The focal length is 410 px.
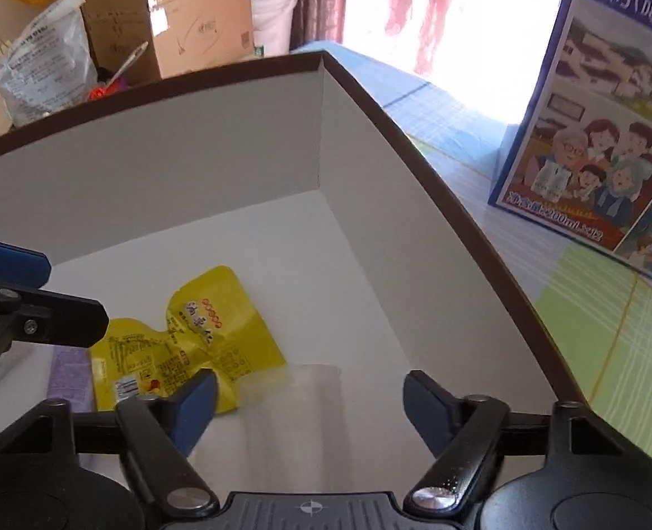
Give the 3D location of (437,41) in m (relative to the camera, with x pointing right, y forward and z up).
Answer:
(0.366, 1.191, 0.728)

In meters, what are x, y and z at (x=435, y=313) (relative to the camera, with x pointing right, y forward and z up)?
(0.051, 0.189, -0.022)

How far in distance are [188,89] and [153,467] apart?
207mm

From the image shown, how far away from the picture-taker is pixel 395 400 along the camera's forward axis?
0.22 meters

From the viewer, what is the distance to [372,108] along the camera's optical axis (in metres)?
0.20

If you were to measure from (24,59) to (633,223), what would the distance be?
3.631 feet

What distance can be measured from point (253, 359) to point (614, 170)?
27.2 cm

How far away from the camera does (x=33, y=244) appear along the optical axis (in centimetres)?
24.1

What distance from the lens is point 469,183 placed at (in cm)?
33.7

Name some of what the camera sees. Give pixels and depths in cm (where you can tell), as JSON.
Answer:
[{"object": "blue milk carton box", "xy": [648, 115], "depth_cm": 19.8}, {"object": "white box", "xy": [223, 159], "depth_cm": 26.0}, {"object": "clear plastic cup", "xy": [295, 417]}, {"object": "desk", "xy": [592, 338], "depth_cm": 25.2}]

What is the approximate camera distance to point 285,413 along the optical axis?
217 mm

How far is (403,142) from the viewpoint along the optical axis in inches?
7.15

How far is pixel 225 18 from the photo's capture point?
99.4 cm

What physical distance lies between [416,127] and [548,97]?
0.532 ft

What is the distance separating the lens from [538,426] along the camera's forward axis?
0.264 feet

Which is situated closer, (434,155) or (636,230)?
(636,230)

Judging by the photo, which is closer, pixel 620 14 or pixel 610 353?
pixel 620 14

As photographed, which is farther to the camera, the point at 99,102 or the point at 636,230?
the point at 636,230
